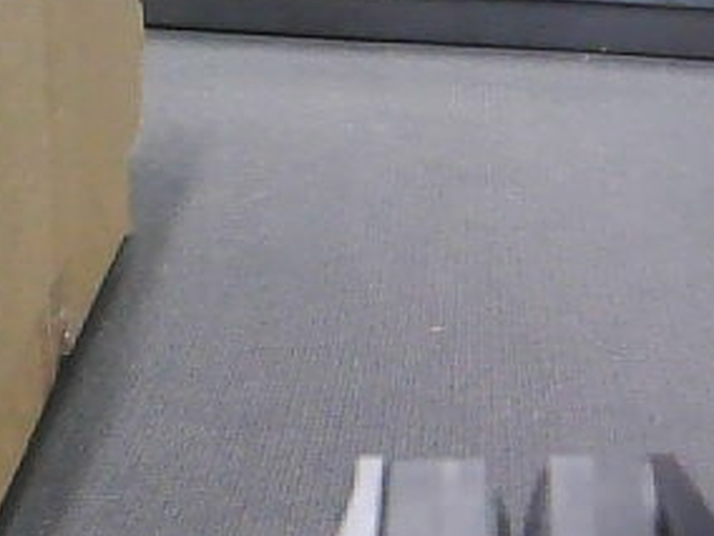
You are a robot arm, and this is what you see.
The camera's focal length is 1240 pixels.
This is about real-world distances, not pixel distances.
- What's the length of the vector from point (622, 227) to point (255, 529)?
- 11.5 in.
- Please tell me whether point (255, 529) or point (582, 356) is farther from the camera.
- Point (582, 356).
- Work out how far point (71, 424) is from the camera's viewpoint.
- 17.5 in.
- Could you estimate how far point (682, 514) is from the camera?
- 4.0 in.
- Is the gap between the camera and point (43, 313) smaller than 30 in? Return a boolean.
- True
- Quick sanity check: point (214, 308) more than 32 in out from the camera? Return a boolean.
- False
